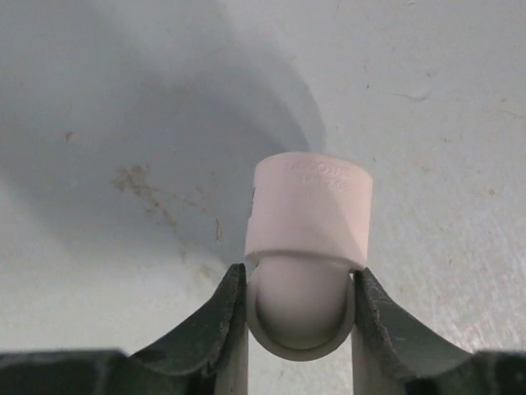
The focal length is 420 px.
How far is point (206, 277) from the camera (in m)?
0.157
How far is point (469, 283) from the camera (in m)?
0.184
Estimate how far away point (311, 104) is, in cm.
15.1
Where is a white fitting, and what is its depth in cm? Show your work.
Pixel: (308, 227)
Opposite edges: (294, 359), (316, 154)
Apparent span = sqrt((316 - 294)^2 + (359 - 154)^2) = 206 px
Actual span: about 5.9 cm
Distance from the camera = focal length * actual span / apparent span = 420 * 5.9 / 206 = 12.0 cm
